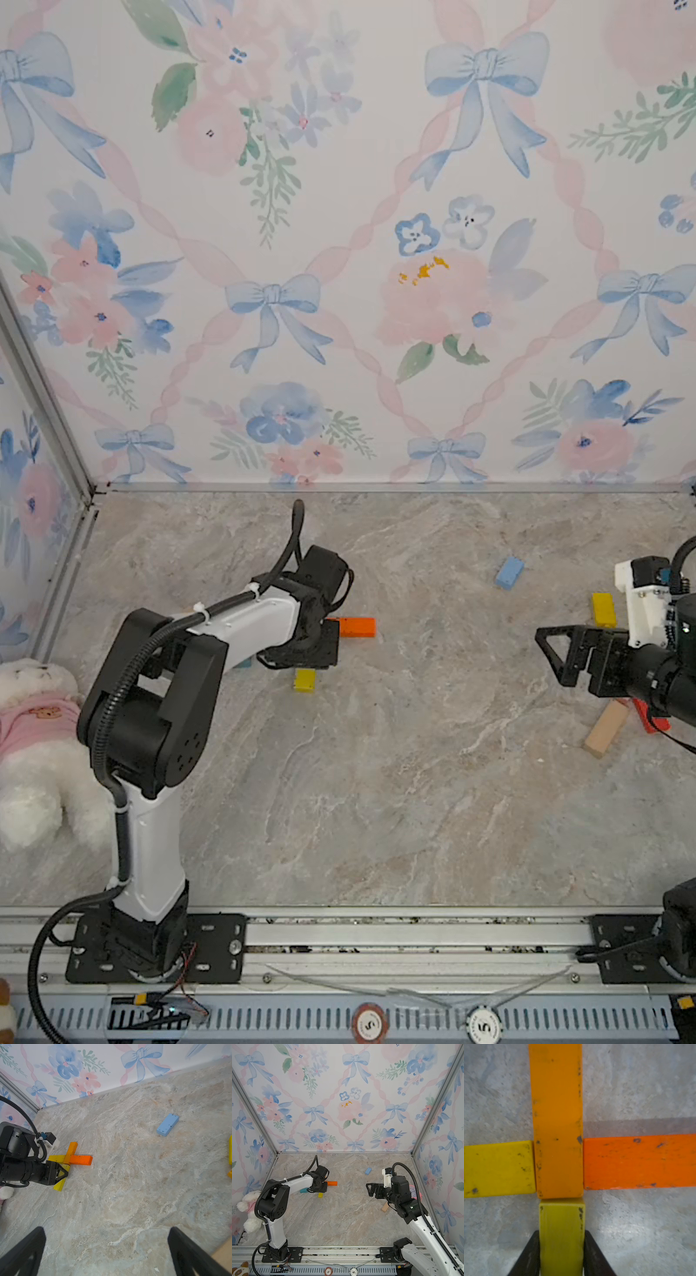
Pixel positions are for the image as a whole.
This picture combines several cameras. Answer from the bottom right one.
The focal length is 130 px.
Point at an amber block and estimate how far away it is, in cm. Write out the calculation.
Pixel: (556, 1119)
Opposite edges: (532, 1121), (582, 1120)
Size in pixels = √((582 - 532)² + (1121 - 1120)²) = 50 px
Real size ≈ 2.7 cm
Distance = focal length · real size / size in pixels = 130 · 2.7 / 50 = 7.0 cm
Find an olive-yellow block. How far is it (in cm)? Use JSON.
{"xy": [560, 1216], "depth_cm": 7.7}
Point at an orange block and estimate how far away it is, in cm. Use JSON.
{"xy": [660, 1161], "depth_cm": 7.3}
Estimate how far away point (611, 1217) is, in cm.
9.4
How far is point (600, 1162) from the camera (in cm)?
7.4
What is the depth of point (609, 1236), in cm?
9.6
